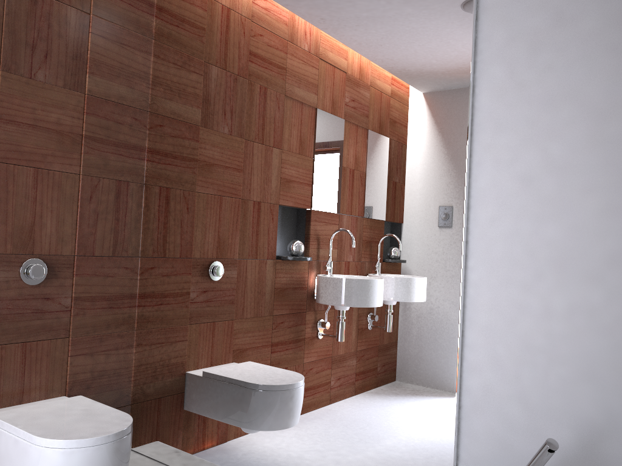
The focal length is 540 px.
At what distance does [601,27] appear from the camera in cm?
133

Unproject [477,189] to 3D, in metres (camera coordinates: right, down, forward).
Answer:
(0.46, -0.12, 1.49)

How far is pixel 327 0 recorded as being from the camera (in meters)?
1.81

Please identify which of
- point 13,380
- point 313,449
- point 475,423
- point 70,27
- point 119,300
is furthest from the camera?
point 119,300

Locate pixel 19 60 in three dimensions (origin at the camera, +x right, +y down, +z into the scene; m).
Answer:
(-1.03, -0.61, 1.91)

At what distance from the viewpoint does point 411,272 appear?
157cm

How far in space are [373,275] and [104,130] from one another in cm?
128

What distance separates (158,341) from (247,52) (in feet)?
3.97

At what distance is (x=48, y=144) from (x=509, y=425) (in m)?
1.81

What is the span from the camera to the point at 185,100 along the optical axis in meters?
2.21

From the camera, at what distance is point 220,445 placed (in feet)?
6.52

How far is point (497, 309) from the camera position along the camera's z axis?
144 cm

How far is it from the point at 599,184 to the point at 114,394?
6.41ft

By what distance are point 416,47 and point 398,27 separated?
98 mm

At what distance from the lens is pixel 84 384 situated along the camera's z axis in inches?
84.0

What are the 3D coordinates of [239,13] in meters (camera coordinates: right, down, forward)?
(-0.27, -0.84, 2.05)

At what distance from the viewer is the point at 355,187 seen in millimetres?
1703

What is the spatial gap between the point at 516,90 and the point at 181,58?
139 centimetres

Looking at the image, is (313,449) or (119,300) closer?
(313,449)

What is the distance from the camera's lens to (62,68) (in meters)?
2.04

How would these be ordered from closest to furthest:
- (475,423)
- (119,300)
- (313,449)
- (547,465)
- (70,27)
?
(547,465)
(475,423)
(313,449)
(70,27)
(119,300)

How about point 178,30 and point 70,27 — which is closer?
point 70,27

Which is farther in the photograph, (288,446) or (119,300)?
(119,300)
